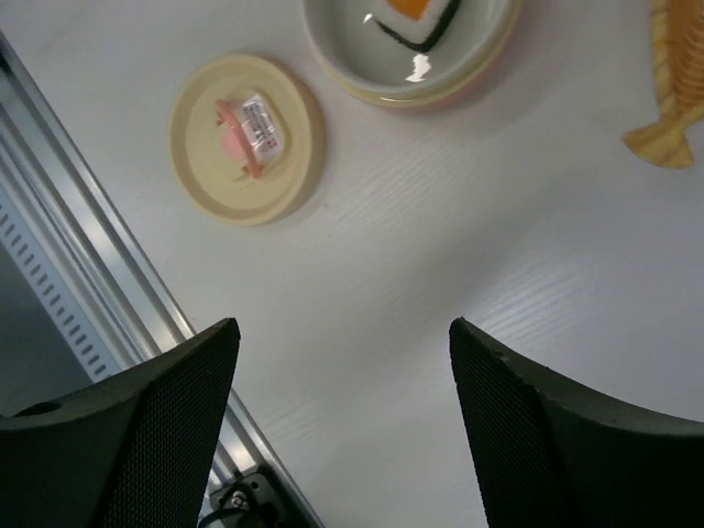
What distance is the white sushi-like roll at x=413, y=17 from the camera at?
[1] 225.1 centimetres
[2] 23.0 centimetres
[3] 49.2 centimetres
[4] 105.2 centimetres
[2] 23.0 centimetres
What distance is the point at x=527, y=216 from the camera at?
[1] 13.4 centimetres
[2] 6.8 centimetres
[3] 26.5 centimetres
[3] 26.5 centimetres
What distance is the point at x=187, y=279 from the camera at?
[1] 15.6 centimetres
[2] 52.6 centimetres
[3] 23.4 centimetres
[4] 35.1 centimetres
[4] 35.1 centimetres
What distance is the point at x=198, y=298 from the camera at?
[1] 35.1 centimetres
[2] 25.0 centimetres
[1] 35.1 centimetres
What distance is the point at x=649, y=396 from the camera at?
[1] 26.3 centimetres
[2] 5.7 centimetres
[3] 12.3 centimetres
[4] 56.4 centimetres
[1] 26.3 centimetres
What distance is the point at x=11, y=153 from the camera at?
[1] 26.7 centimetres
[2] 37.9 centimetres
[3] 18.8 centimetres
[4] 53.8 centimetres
[2] 37.9 centimetres
